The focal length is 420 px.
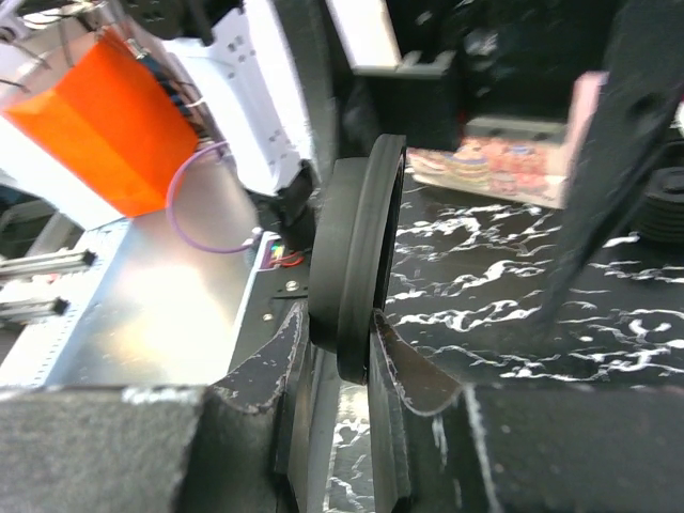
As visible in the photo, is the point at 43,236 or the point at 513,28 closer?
the point at 513,28

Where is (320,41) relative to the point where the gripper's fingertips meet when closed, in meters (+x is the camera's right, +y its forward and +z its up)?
(-0.008, 0.006, 0.101)

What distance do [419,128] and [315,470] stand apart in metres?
0.376

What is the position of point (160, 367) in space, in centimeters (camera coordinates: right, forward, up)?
(-26.2, 58.8, -15.0)

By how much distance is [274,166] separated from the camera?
1.559ft

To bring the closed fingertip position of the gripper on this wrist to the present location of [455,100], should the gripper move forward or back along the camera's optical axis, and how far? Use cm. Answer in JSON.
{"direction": "forward", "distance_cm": 3.0}

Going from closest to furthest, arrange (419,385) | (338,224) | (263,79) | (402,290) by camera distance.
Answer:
(419,385)
(338,224)
(263,79)
(402,290)

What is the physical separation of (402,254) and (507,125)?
1.246ft

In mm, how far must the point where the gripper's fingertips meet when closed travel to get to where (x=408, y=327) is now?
359

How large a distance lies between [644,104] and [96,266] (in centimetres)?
87.1

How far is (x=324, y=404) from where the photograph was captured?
478 mm

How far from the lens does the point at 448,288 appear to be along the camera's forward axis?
508 millimetres

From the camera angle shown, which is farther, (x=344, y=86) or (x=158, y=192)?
(x=158, y=192)

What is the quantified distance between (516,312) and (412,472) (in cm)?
44.5

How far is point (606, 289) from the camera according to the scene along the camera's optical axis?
0.441m

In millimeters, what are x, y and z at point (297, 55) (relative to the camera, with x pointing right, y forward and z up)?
(-19, 164, 81)

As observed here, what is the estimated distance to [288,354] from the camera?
0.319ft

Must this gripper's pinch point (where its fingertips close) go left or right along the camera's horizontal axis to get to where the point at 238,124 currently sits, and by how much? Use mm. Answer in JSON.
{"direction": "left", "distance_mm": 107}

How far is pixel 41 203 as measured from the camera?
96.41 inches

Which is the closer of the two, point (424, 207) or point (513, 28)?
point (513, 28)

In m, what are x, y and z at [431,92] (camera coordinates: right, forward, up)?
(0.036, 0.174, 0.070)

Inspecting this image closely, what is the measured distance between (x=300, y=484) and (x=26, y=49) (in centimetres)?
94.7

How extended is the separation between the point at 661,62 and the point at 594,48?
0.032 meters

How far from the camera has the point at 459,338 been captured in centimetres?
46.7

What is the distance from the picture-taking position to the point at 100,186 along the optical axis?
773 millimetres

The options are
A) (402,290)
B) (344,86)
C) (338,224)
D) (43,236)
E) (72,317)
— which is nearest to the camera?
(338,224)

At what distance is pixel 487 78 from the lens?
16.6 centimetres
